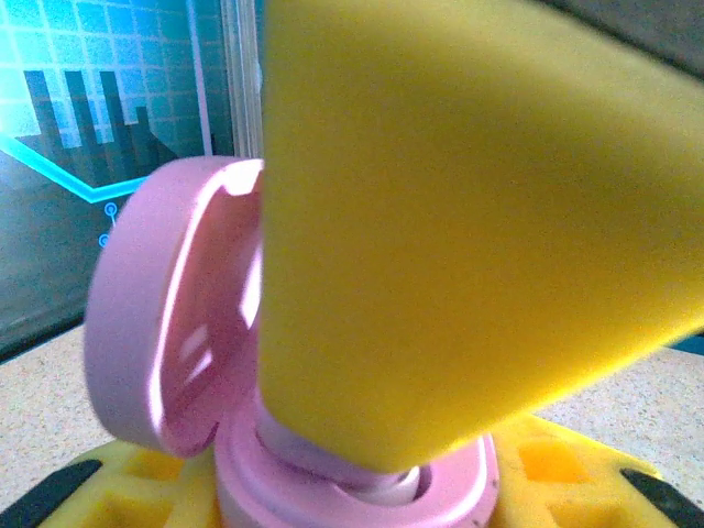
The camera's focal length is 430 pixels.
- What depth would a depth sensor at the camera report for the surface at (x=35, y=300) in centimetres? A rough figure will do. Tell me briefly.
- About 51 cm.
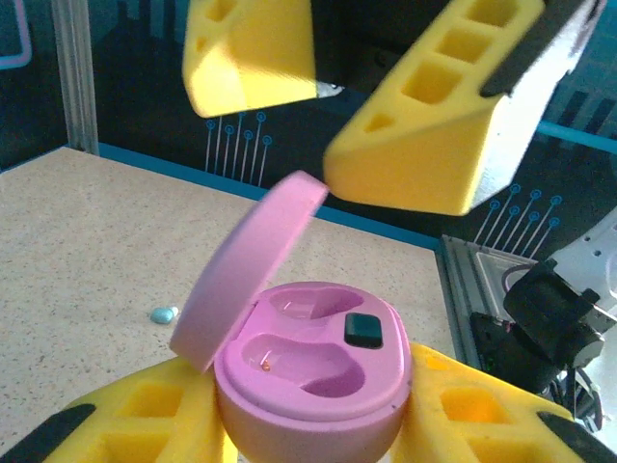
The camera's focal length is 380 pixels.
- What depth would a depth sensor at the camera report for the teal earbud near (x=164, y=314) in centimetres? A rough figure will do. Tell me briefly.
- About 40 cm.
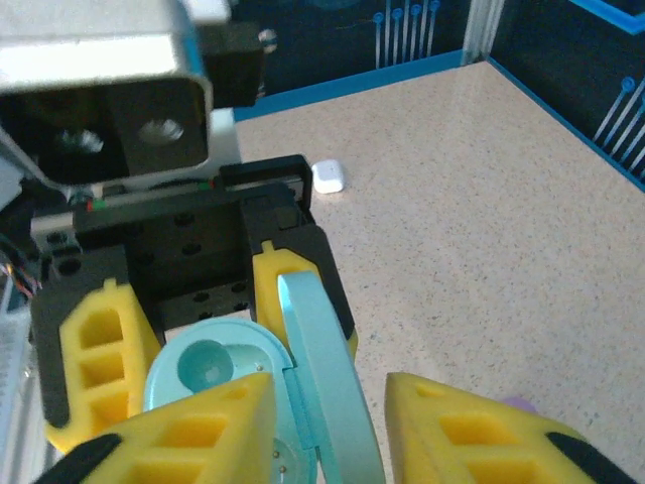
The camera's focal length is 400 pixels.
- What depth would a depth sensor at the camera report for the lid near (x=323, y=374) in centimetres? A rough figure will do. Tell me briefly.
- About 8 cm.
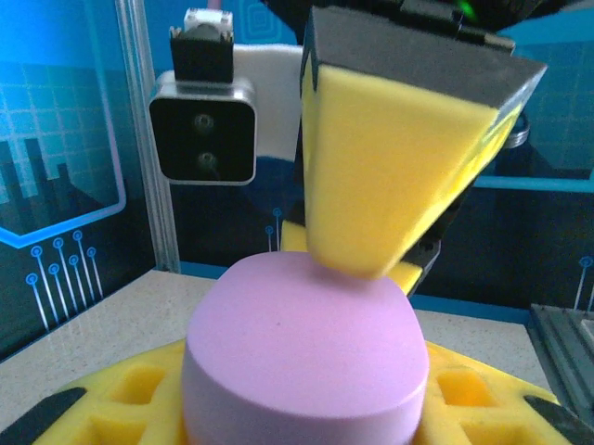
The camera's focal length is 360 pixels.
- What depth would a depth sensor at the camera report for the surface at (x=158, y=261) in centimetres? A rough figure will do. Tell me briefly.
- About 82 cm.
